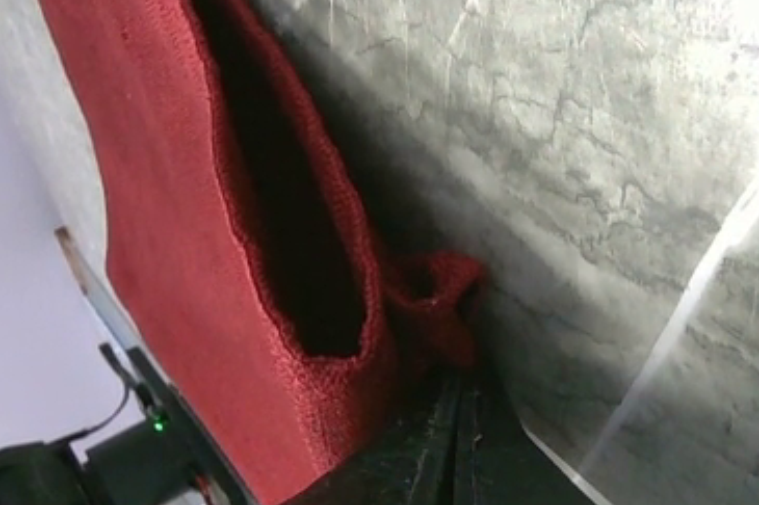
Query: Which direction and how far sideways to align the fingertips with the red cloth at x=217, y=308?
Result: 8.2 cm to the left
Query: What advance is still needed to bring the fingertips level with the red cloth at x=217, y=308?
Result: 7.5 cm
